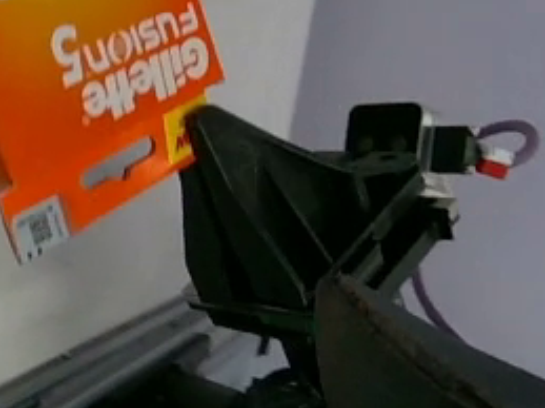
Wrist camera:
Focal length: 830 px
Looking at this photo, would you say pixel (527, 234) is nearer to the camera than pixel (350, 160)? Answer yes or no.
Answer:
No.
Along the viewing direction, how far away is pixel (194, 175) (cm)? No need to be exact. Spell it out.
Answer:
Thirty centimetres.
For this image, is pixel (276, 274) less than 60 centimetres away from the camera? Answer yes or no.
Answer:
Yes.
Which is at less depth: pixel (379, 148) or pixel (261, 53)?
Answer:
Pixel (379, 148).
Find the distance between pixel (240, 57) and the camera. (in cm) No need to be exact. Spell it out.
Answer:
Sixty-five centimetres.
how far pixel (527, 234) from pixel (276, 274)
(in cm) No need to be exact. Spell it out.
Answer:
Fifty-nine centimetres.
